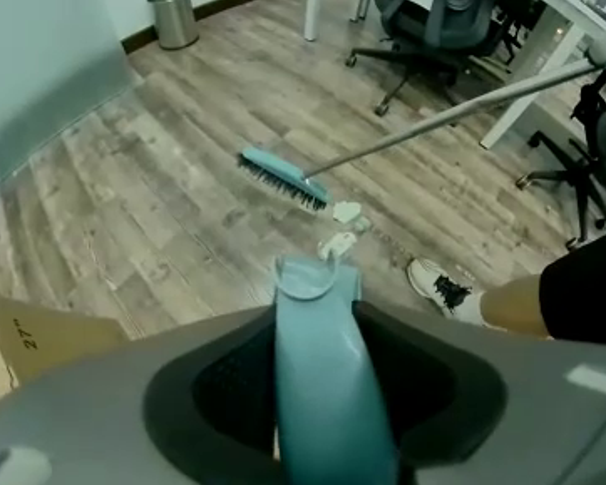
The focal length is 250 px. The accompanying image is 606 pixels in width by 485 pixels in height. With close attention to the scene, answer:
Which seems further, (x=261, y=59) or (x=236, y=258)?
(x=261, y=59)

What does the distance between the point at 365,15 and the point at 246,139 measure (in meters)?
1.414

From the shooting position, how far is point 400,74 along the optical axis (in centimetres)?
110.3

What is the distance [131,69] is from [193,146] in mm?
739

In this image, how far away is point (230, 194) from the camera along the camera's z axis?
823 millimetres

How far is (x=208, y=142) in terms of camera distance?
879 millimetres

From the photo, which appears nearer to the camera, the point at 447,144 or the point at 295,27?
the point at 447,144

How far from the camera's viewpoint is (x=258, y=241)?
2.575 ft

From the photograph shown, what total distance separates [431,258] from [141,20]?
6.098 ft

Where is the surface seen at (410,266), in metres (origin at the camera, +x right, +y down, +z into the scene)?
(0.328, 0.084, 0.747)

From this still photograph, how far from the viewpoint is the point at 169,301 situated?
2.338 ft

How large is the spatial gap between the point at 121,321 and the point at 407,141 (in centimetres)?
122.3

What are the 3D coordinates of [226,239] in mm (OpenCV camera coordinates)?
(-236, -3, 778)

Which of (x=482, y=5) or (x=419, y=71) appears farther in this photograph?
(x=419, y=71)

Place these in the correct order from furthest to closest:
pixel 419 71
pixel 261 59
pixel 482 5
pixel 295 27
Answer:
pixel 295 27 > pixel 261 59 > pixel 419 71 > pixel 482 5

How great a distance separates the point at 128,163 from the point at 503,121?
5.149 ft

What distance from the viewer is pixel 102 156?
32.74 inches

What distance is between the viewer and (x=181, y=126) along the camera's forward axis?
89.5 cm

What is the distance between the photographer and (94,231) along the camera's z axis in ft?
2.453

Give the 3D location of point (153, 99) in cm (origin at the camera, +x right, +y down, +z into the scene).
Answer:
(-70.2, -61.4, 93.2)

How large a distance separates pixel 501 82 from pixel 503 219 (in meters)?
1.195

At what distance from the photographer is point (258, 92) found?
977 millimetres

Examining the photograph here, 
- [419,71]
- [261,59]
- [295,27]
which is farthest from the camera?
[295,27]
